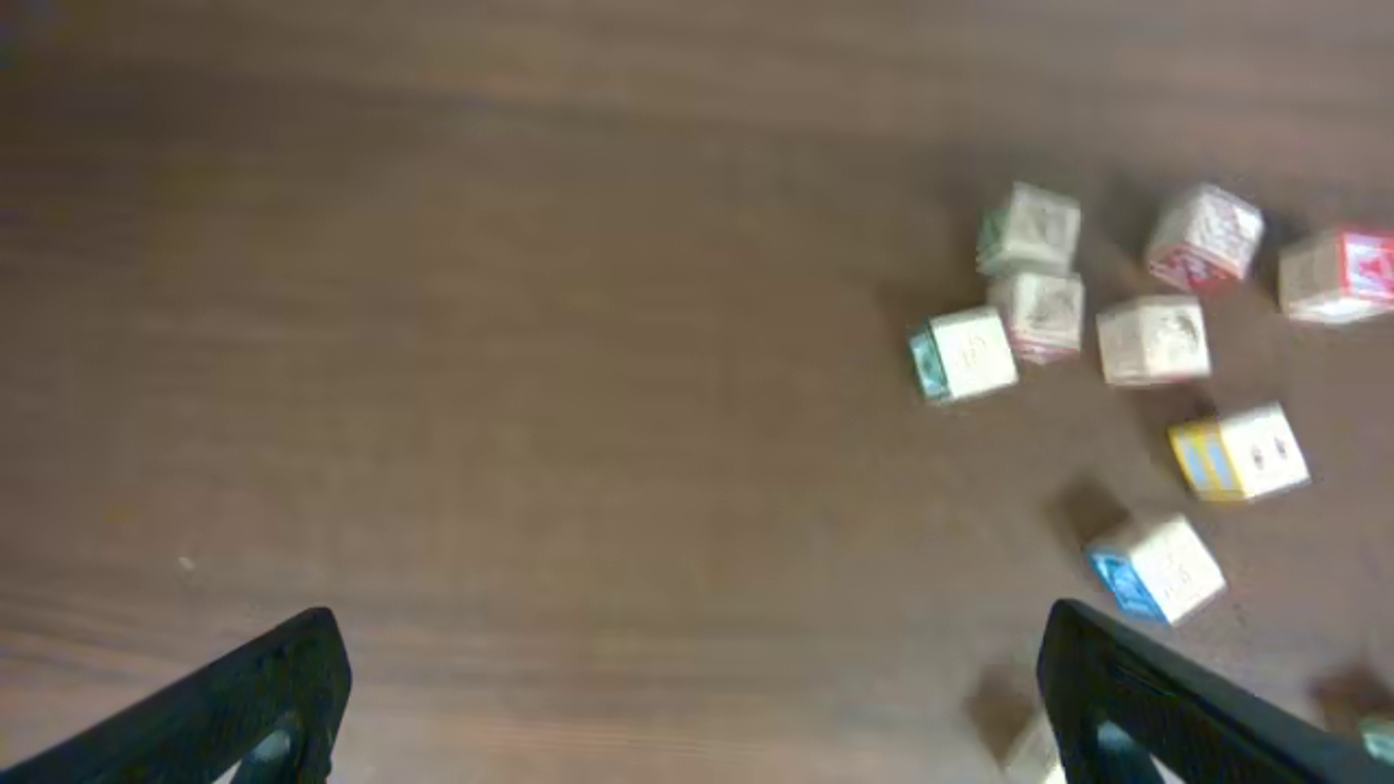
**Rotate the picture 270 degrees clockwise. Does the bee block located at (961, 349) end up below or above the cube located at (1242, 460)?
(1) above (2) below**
2

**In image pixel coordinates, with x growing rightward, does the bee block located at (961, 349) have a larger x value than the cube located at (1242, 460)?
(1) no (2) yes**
1

